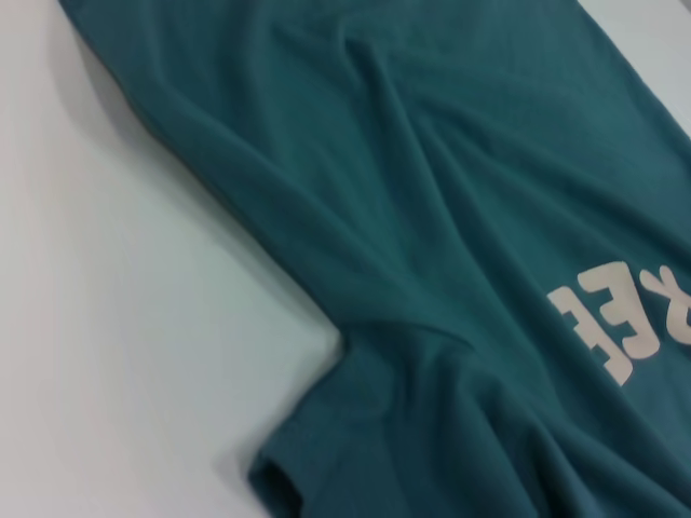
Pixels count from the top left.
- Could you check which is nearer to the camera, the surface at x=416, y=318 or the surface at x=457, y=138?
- the surface at x=416, y=318
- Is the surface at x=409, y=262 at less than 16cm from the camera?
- no
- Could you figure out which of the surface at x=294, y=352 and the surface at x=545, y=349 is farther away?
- the surface at x=545, y=349
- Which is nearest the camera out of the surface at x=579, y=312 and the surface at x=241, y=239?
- the surface at x=241, y=239
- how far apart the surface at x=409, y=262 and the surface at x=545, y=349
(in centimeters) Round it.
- roughly 7cm
